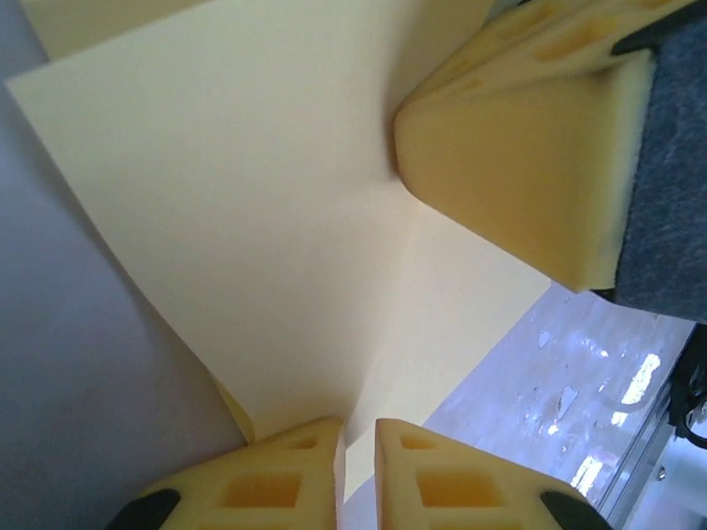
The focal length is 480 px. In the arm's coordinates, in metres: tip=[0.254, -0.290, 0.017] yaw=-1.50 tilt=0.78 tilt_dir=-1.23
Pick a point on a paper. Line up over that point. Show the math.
Paper: pixel (217, 137)
Going straight down, the gripper lands at: (346, 433)
Gap right in the image ≈ -0.024 m
Gap up in the image ≈ 0.057 m
Image right, in the arm's axes = (cos(yaw), sin(yaw)) = (cos(-1.50), sin(-1.50)) = (0.071, -0.997)
Image up, in the arm's axes = (-sin(yaw), cos(yaw)) = (0.997, 0.071)
Move = gap right × image right + gap up × image up = -0.024 × (0.071, -0.997) + 0.057 × (0.997, 0.071) = (0.055, 0.028) m
Target = tip + move = (0.254, -0.290) + (0.055, 0.028) = (0.309, -0.262) m
Length of the move = √(0.055² + 0.028²) = 0.062 m
Already lined up (within 0.02 m)? 0.062 ≥ 0.02, so no
